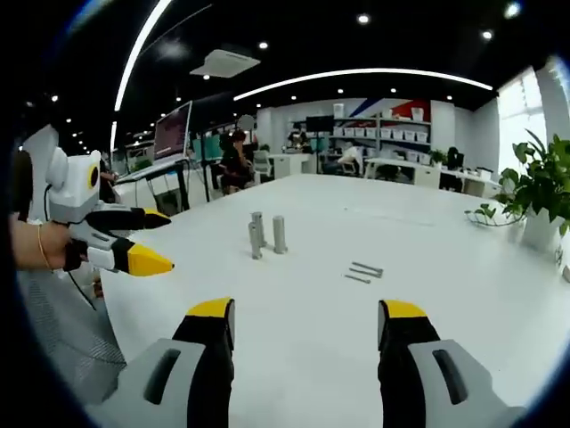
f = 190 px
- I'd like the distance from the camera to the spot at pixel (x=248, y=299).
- 22.0 cm
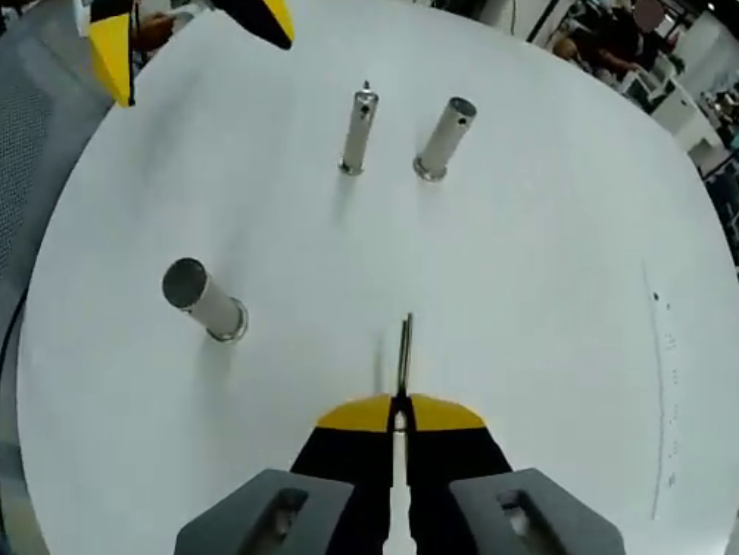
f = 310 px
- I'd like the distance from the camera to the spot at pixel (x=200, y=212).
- 17.8 cm
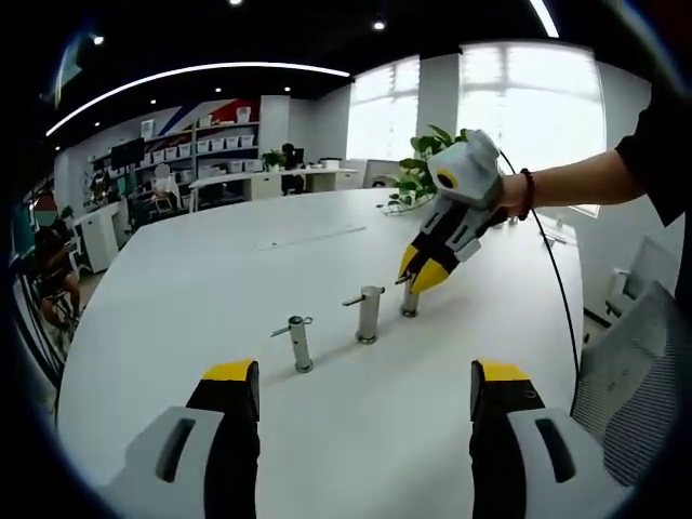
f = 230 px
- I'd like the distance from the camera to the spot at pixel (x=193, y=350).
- 19.8 cm
